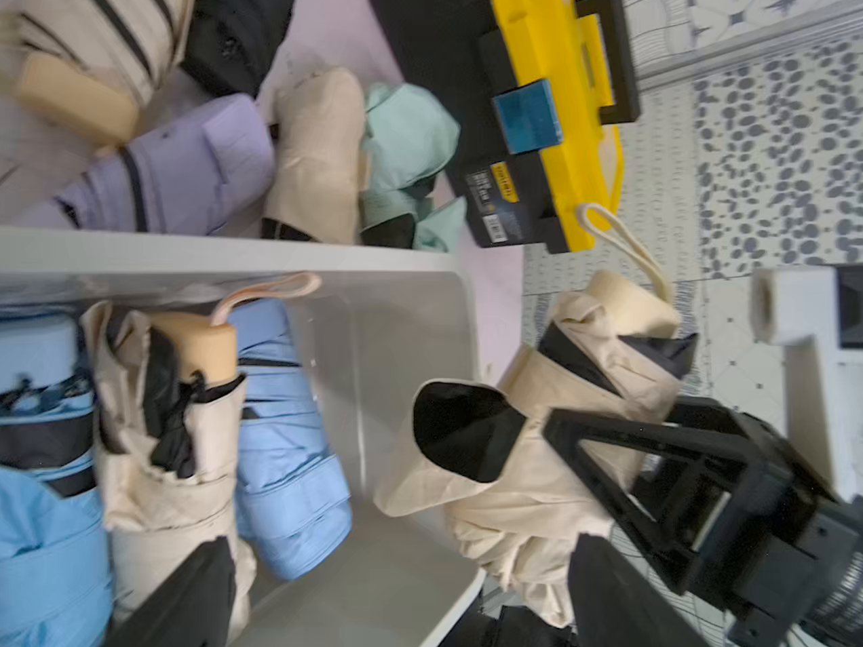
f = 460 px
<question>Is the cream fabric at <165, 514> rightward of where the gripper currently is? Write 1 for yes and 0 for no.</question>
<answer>0</answer>
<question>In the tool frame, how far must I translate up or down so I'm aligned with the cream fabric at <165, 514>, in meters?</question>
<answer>Down by 0.085 meters</answer>
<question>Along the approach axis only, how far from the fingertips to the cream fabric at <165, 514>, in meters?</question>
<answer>About 0.084 meters</answer>
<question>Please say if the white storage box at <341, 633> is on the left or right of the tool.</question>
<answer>Left</answer>
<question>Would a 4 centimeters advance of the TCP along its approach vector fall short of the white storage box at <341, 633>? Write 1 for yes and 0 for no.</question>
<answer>1</answer>
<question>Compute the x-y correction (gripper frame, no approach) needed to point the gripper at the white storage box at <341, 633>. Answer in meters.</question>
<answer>Left by 0.035 meters / down by 0.188 meters</answer>
